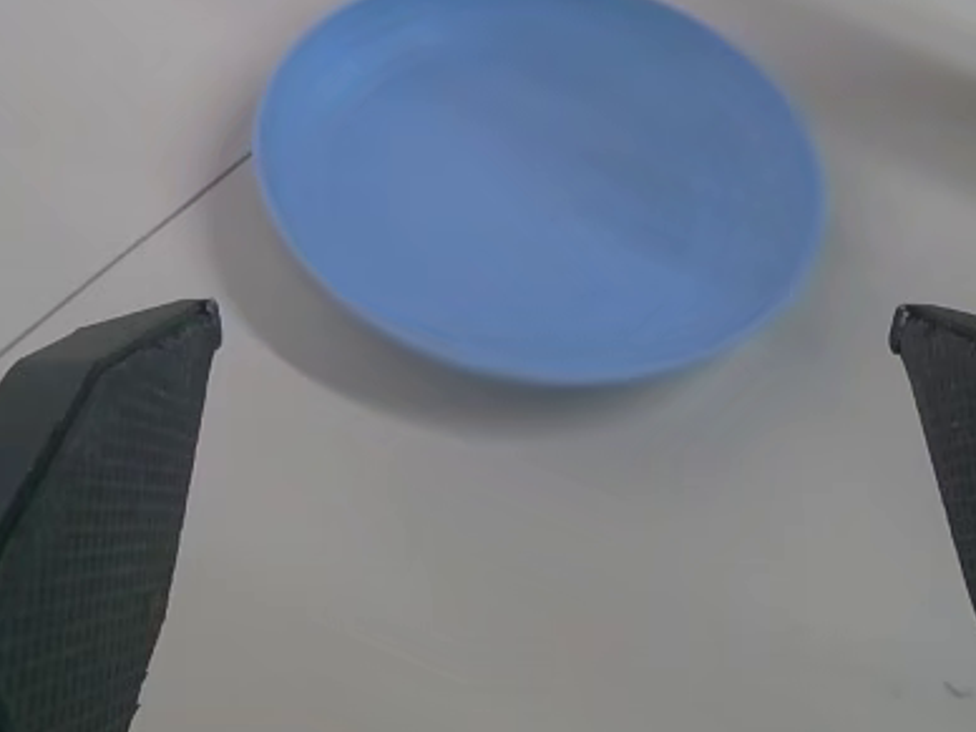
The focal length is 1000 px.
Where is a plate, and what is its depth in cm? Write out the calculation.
Location: (532, 169)
Edge pixels: (262, 108), (816, 246)
Span in pixels = √((816 − 262)² + (246 − 108)²) = 571 px
True span ≈ 19.0 cm
Distance from the camera = focal length × true span ÷ span in pixels = 1000 × 19.0 ÷ 571 = 33.3 cm
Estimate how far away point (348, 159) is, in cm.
35.1
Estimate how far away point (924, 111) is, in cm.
40.4
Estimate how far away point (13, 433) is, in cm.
7.0
